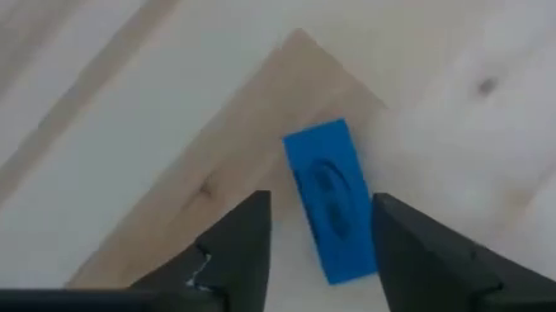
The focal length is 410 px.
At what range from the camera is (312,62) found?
130mm

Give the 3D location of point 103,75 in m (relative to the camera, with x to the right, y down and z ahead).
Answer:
(-0.059, -0.027, 0.138)

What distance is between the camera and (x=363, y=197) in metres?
0.124

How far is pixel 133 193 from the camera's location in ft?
0.456

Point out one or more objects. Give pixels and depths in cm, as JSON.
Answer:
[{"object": "small blue eraser", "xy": [331, 201], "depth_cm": 12.4}]

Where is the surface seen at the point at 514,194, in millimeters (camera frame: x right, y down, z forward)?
(73, 12, 125)

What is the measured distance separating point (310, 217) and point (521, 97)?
74 mm

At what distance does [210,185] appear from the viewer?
136 millimetres

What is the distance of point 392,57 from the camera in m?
0.127

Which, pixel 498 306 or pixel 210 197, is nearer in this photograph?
pixel 498 306

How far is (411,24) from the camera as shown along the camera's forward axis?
0.126 m

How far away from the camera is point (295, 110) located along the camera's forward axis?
0.131 m

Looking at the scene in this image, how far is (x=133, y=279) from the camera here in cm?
14.1

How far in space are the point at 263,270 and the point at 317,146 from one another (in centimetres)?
4.7

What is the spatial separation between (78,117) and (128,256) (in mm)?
50

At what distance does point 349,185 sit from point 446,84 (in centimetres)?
4.4

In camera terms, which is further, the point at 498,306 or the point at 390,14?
the point at 390,14
